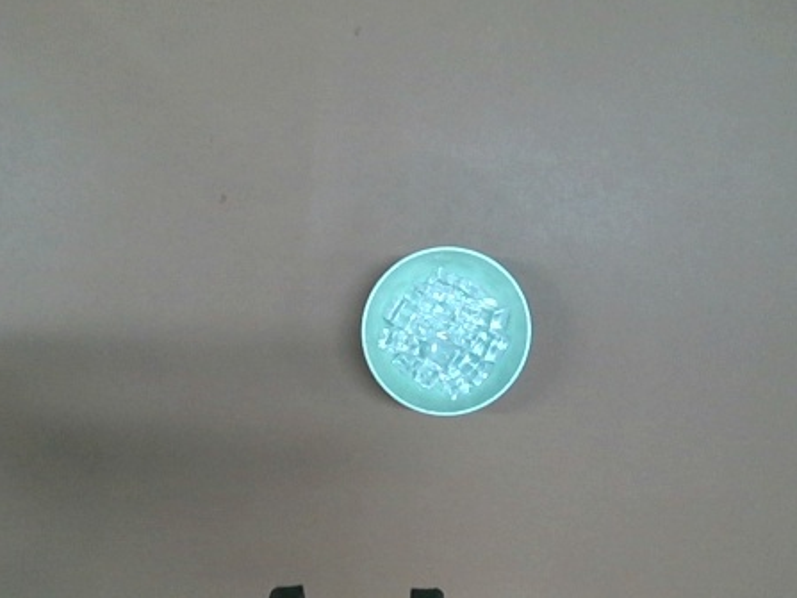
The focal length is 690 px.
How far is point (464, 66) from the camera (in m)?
0.57
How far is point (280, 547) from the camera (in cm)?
64.2
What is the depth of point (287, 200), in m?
0.59
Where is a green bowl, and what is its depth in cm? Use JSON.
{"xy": [459, 263], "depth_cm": 57.2}
